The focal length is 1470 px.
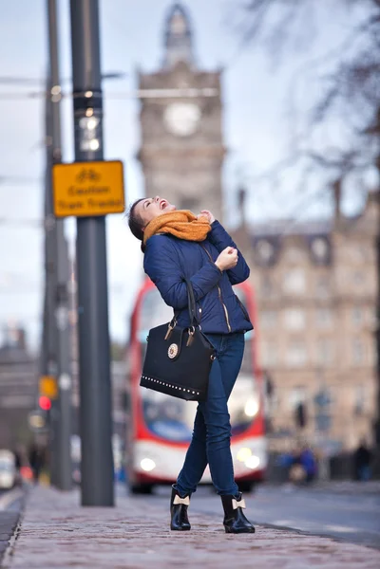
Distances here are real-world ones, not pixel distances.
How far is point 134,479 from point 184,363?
17849mm

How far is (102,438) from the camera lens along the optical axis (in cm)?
1177

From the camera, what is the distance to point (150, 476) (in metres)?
24.1

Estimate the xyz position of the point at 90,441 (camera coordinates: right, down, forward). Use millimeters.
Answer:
(-796, 1261, 11797)

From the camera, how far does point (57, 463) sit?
2647 centimetres

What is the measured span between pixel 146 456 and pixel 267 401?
2184mm

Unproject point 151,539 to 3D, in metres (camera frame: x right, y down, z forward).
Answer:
(-0.18, 1.18, 6.79)

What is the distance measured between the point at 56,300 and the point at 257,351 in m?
3.92

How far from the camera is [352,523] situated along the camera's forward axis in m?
12.6

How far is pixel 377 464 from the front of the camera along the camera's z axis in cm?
4016

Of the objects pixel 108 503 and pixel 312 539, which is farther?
pixel 108 503

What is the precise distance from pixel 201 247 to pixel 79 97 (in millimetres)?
4763

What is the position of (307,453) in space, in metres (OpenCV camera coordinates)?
(3.49, 5.05, 43.78)

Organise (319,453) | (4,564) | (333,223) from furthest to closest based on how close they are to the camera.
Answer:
(319,453)
(333,223)
(4,564)

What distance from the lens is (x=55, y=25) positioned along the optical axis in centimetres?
2386

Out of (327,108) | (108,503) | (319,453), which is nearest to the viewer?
(108,503)

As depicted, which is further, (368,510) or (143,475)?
(143,475)

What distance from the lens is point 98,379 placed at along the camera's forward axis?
465 inches

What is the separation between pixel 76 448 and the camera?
61.3 meters

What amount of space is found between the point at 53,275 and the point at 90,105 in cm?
1804

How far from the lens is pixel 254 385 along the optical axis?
24.0 metres

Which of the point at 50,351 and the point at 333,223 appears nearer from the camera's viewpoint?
the point at 333,223

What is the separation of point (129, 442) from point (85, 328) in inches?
552
